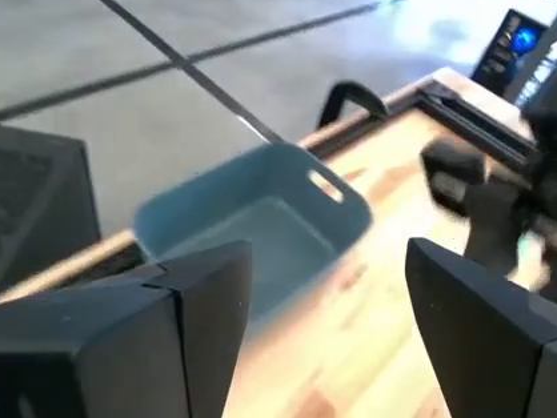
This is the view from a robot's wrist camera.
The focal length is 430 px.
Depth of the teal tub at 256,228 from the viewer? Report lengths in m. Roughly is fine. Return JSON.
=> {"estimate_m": 0.48}
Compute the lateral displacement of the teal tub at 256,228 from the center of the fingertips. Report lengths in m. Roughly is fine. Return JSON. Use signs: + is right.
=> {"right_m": -0.05}
